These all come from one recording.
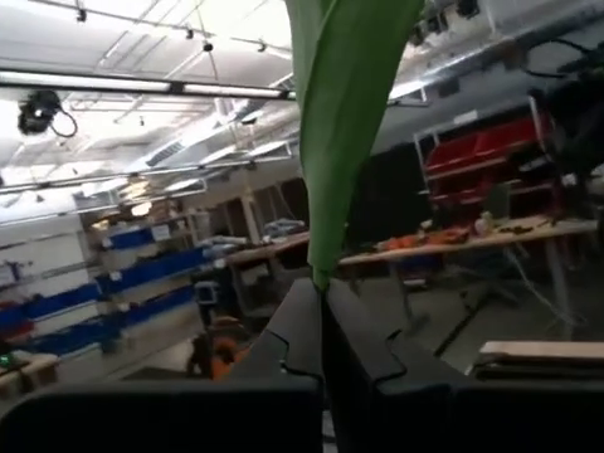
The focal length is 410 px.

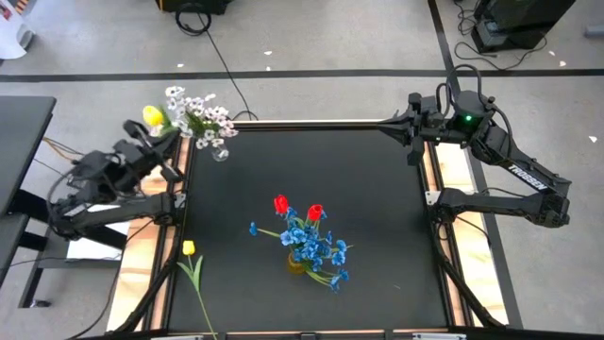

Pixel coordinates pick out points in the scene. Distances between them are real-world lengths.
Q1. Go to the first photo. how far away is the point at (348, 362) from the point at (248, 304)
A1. 14.4 feet

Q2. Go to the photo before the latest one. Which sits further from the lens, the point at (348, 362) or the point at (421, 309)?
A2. the point at (421, 309)

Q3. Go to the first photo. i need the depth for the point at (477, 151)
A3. 14.8 feet

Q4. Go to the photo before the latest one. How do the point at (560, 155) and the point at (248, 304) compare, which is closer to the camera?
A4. the point at (560, 155)

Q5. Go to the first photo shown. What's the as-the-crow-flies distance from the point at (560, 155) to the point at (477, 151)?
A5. 14.4 feet

